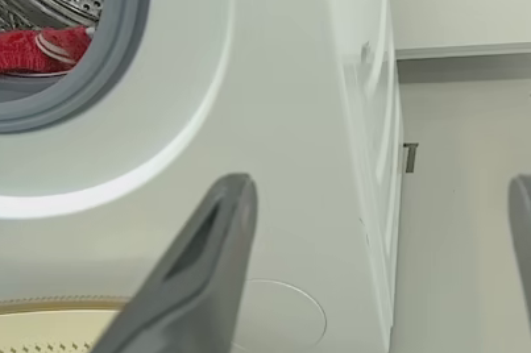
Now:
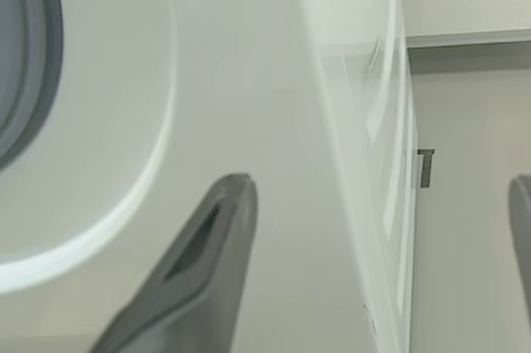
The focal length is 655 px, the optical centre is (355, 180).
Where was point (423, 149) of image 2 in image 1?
[408, 142]
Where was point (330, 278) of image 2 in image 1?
[335, 200]
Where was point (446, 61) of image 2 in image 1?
[430, 72]
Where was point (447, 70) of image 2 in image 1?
[431, 80]
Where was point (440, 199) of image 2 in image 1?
[423, 182]
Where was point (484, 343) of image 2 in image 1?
[458, 290]
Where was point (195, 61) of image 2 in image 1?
[247, 20]
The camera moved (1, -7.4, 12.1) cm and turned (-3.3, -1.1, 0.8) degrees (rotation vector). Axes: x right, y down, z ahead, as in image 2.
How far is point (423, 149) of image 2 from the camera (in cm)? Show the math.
Match in image 1: (408, 142)
Lens distortion: small
With the camera's turn undone = (408, 142) rotated by (3.3, 1.1, -0.8) degrees = (420, 103)
Shift in y = 103 - 149 = -46 px
Pixels from centre = 103 - 180 = -77 px
Depth = (focal length * move down - pixels from centre * move ahead) / shift = (655 * (-7.4) - (-77) * 12.1) / (-46) = (-4847 - (-931.7)) / (-46) = -3915.3 / (-46) = 85.1 cm
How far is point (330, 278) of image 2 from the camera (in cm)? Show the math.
Match in image 1: (335, 200)
Lens distortion: small
With the camera's turn undone = (335, 200) rotated by (3.3, 1.1, -0.8) degrees = (348, 162)
Shift in y = 162 - 278 = -116 px
Pixels from centre = 162 - 180 = -18 px
Depth = (focal length * move down - pixels from centre * move ahead) / shift = (655 * (-7.4) - (-18) * 12.1) / (-116) = (-4847 - (-217.8)) / (-116) = -4629.2 / (-116) = 39.9 cm
